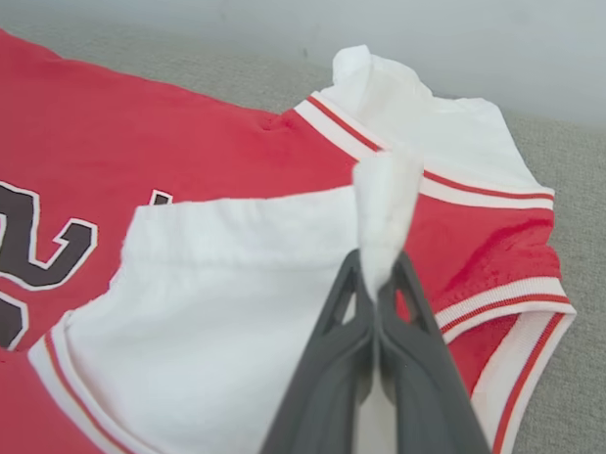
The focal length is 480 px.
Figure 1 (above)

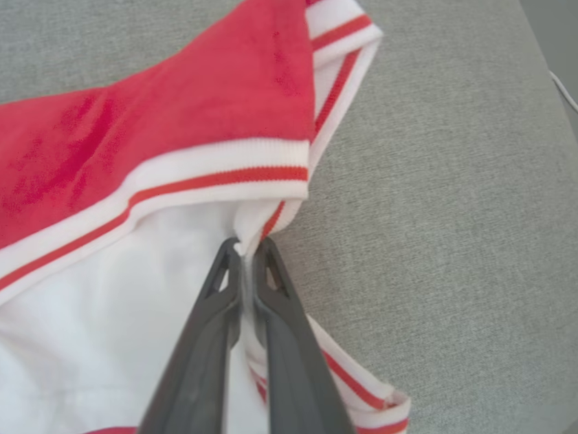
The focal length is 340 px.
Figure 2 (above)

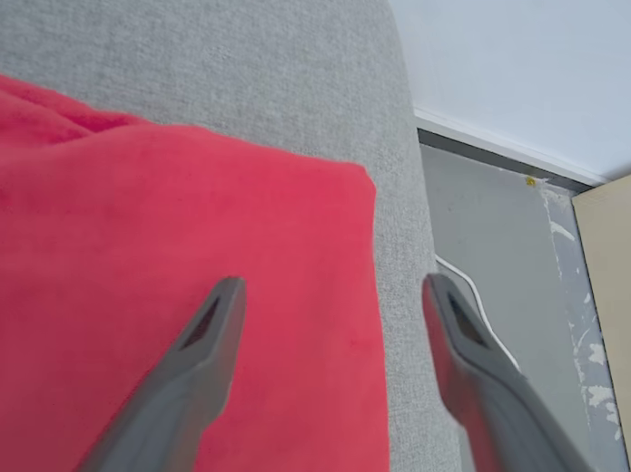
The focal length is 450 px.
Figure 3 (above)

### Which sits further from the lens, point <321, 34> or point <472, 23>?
Point <472, 23>

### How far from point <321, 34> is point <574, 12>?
368 mm

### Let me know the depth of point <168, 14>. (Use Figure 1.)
564 mm

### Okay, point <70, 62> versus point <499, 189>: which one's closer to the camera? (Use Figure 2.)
Point <70, 62>

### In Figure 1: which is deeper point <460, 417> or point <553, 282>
Point <553, 282>

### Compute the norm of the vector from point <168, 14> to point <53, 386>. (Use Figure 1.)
477 mm

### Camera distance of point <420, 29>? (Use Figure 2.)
199 mm

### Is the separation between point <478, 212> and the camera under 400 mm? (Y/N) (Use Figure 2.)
Y

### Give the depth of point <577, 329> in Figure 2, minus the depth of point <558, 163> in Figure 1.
-90 mm

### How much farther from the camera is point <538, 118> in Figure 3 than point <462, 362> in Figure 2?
431 mm

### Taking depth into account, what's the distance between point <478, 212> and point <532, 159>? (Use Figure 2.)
46 mm

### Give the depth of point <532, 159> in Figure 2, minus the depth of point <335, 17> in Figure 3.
-52 mm

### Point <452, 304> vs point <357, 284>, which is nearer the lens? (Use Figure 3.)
Point <452, 304>

